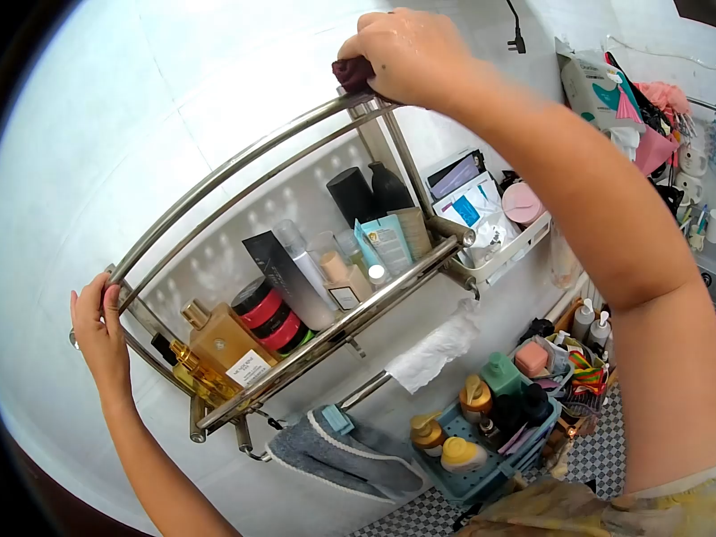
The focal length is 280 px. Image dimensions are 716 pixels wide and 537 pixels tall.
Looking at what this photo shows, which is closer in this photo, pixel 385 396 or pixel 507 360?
pixel 507 360

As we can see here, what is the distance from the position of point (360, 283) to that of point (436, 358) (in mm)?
181

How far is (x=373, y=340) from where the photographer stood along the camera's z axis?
0.57m

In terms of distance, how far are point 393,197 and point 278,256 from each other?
0.553 feet

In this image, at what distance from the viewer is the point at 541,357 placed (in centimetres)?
57.4

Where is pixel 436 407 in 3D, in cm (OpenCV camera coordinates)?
(22.4, 42.0, 73.1)

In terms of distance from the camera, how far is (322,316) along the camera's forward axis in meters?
0.33

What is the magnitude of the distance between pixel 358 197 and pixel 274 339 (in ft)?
0.70

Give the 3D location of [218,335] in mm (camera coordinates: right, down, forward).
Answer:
(-166, 75, 286)

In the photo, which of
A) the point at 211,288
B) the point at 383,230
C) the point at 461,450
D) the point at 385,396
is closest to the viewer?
the point at 383,230

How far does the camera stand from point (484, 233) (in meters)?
0.38

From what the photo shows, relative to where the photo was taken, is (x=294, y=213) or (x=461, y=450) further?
(x=461, y=450)

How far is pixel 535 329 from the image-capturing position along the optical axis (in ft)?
2.43

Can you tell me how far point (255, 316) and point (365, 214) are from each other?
0.19 metres

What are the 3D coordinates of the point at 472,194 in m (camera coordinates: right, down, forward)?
(0.196, -0.132, 0.441)

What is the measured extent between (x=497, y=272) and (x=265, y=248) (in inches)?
14.87

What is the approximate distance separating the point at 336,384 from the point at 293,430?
0.19m

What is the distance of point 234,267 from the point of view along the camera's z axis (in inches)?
14.98

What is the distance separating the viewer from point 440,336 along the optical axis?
390mm

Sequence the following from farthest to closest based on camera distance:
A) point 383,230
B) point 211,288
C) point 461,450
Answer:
point 461,450 → point 211,288 → point 383,230

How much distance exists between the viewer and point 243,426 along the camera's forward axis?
388 millimetres

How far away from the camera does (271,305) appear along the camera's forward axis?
317mm
